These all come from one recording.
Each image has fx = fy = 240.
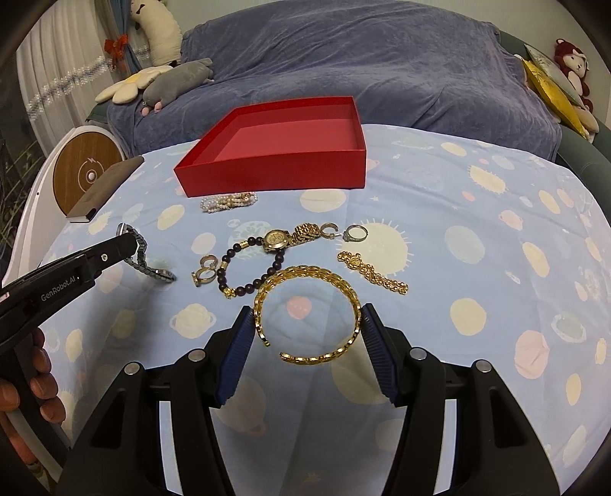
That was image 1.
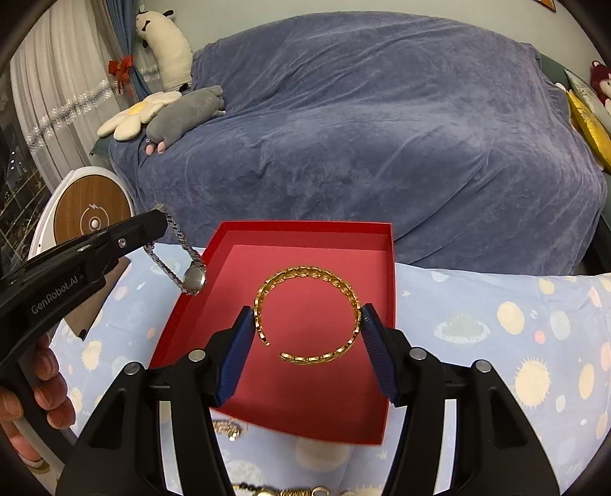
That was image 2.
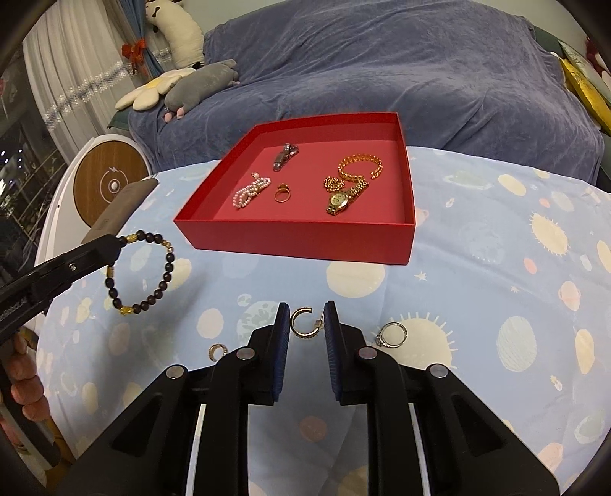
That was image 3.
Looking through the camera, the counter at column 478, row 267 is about 16.9 cm away.
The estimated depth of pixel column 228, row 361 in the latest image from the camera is 7.3 cm.
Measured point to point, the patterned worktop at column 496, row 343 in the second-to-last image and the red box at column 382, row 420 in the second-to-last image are 16.7 cm apart.
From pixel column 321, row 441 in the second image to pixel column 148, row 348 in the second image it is 25.6 cm.
